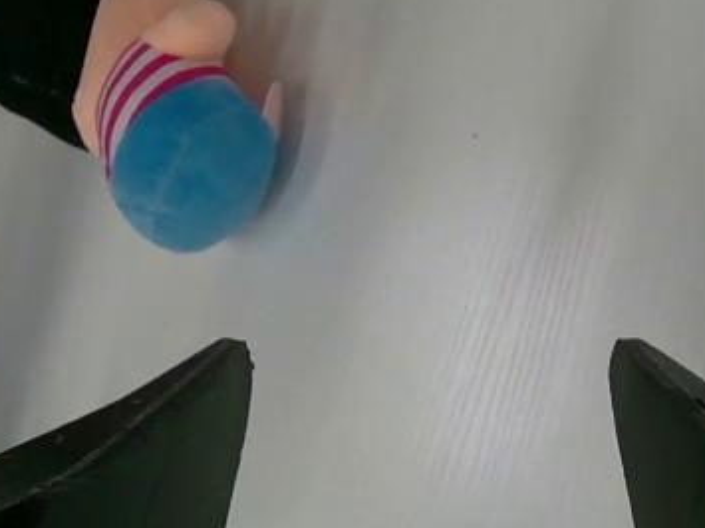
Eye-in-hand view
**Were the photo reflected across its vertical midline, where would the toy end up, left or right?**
Right

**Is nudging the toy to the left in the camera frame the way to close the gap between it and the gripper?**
No

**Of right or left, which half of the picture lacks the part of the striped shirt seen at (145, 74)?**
Right

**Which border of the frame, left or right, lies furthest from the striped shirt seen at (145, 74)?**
Right

